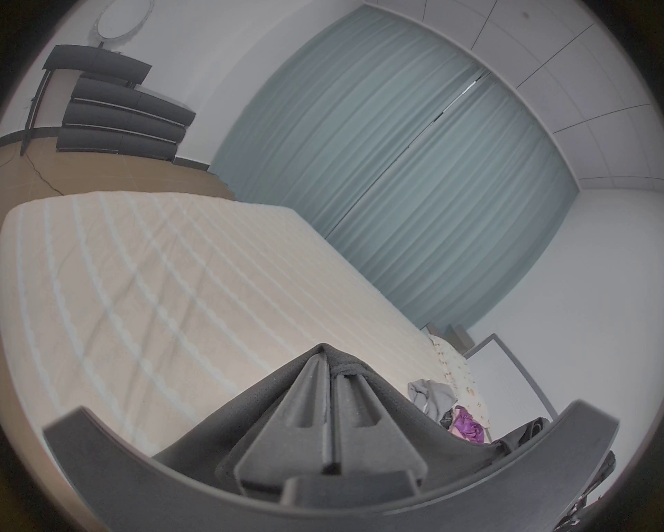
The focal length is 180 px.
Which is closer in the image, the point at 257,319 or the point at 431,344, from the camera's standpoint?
the point at 257,319

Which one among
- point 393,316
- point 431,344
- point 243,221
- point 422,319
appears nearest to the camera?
point 243,221

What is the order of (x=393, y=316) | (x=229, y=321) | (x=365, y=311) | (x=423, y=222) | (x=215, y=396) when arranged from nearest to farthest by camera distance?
(x=215, y=396) → (x=229, y=321) → (x=365, y=311) → (x=393, y=316) → (x=423, y=222)

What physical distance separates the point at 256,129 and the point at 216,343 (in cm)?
204.1

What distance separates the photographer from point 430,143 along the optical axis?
1206 millimetres

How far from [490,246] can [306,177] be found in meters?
1.792

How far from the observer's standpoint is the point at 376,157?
1.339 meters

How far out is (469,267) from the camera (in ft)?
4.540

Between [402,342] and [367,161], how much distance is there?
1377 millimetres

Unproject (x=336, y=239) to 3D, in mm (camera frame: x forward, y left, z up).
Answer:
(1587, -47, 237)

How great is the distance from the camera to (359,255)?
157.6cm

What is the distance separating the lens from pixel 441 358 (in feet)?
3.466

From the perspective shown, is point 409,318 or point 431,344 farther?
point 409,318

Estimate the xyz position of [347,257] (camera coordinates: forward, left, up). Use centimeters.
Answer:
(160.7, -14.4, 7.1)

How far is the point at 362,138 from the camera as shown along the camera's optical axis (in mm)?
1319

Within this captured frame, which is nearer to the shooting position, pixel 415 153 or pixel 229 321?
pixel 229 321

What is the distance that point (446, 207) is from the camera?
4.309ft

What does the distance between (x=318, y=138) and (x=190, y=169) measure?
139.6 centimetres

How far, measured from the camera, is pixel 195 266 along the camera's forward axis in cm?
34.7

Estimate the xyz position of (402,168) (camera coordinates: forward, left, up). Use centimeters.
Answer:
(131.8, -58.8, 80.2)

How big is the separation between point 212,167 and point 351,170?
162.3 cm

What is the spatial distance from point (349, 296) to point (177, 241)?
69.9 cm

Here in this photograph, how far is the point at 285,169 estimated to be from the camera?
153.1 centimetres
